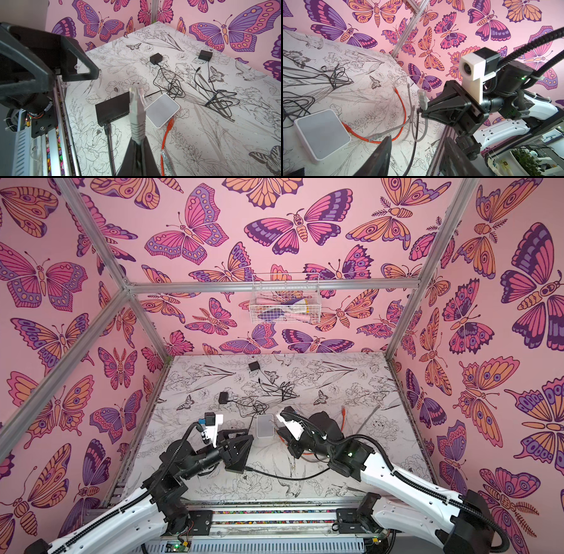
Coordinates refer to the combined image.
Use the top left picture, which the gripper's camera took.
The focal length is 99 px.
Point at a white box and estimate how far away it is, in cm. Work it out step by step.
Pixel: (162, 109)
Edges: (150, 120), (173, 99)
Size in the image = √((173 - 150)² + (120 - 99)²) = 31 px
Actual size ≈ 10.3 cm
Depth = focal length · actual size / size in the image = 99 · 10.3 / 31 = 32.9 cm
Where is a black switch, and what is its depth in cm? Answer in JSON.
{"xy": [112, 109], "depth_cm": 32.2}
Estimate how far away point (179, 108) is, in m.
0.31
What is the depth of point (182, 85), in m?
0.39
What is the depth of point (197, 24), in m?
0.54
